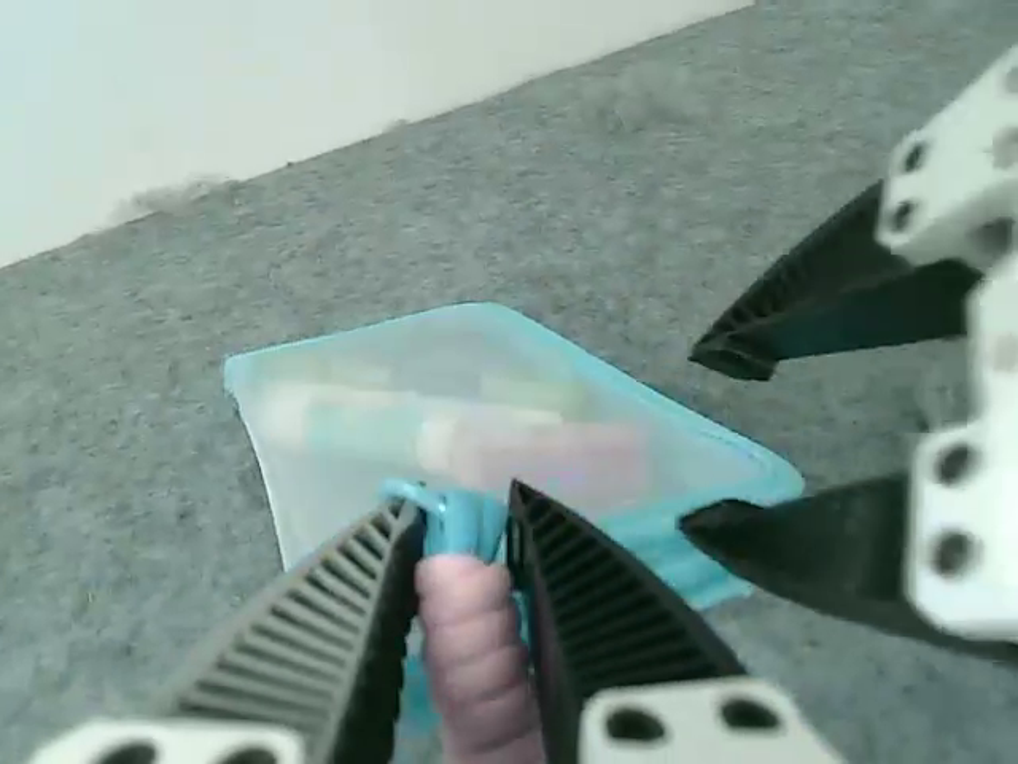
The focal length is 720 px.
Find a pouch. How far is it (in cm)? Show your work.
Location: (477, 398)
Endpoints: (243, 420), (800, 476)
Size in pixels = √((800 − 243)² + (476 − 420)²) = 560 px
Real size ≈ 22.7 cm
Distance from the camera = focal length × real size / size in pixels = 720 × 22.7 / 560 = 29.2 cm
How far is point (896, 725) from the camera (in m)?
0.213
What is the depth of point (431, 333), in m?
0.331
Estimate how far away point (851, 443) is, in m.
0.279
